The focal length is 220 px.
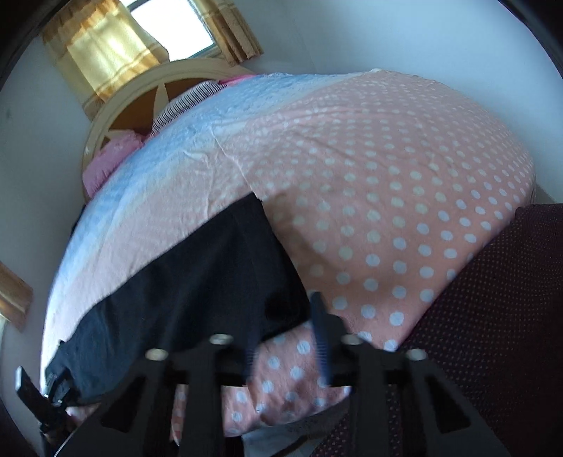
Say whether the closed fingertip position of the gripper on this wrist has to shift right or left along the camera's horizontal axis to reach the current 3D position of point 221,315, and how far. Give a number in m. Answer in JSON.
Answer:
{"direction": "left", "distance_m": 0.050}

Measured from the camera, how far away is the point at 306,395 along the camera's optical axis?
120 millimetres

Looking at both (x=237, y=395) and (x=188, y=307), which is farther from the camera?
(x=188, y=307)

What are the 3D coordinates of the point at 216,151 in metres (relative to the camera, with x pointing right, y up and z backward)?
(-0.132, 0.176, -0.381)

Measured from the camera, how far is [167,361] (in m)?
0.06

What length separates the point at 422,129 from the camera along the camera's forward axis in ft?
0.62

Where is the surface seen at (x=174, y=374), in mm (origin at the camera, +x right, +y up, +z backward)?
(-41, -49, -61)

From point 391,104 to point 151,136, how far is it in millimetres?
1453

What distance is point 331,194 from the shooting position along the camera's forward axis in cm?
18.4

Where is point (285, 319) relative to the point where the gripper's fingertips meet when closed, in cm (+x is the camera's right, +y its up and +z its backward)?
(0.0, -1.8, -1.6)

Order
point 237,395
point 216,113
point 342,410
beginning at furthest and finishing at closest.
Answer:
1. point 216,113
2. point 237,395
3. point 342,410

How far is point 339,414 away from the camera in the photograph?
10.6 centimetres

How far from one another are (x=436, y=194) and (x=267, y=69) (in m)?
2.01

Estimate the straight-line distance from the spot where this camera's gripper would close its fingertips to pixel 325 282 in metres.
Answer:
0.04

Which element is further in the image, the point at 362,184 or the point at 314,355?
the point at 362,184

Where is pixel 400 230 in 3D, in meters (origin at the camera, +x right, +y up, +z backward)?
(0.089, 0.008, -0.148)

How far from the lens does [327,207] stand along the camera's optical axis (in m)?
0.18

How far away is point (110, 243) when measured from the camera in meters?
0.39

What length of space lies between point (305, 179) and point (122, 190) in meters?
0.79

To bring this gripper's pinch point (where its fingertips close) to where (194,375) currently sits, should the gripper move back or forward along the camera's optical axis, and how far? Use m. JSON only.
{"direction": "back", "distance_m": 0.073}

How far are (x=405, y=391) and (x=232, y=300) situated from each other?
136mm

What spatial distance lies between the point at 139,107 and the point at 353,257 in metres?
1.98

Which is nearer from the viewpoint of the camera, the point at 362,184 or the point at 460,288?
the point at 460,288

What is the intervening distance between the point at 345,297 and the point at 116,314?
0.26 m

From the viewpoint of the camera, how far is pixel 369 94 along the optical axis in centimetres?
27.5

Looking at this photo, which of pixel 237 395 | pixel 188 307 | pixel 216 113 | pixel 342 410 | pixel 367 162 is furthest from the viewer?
pixel 216 113

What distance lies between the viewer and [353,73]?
407mm
